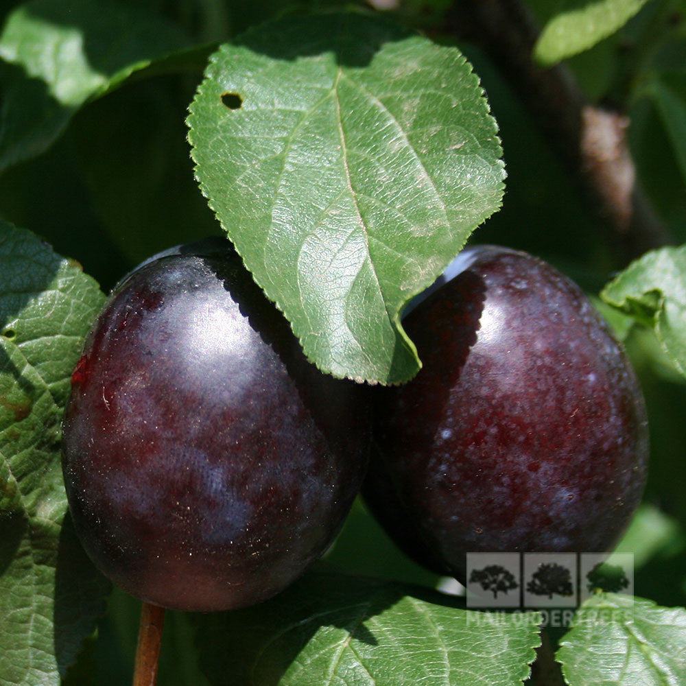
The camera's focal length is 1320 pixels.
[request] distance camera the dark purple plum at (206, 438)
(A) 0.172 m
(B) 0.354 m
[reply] (A)
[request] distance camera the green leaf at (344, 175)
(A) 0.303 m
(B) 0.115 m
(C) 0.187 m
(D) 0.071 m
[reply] (C)
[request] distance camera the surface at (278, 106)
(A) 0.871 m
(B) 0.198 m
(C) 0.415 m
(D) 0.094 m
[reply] (B)
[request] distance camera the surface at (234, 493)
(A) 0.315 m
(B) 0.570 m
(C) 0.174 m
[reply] (C)
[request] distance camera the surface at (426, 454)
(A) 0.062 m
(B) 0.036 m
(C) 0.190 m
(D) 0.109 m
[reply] (C)
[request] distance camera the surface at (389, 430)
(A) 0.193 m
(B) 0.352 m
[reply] (A)
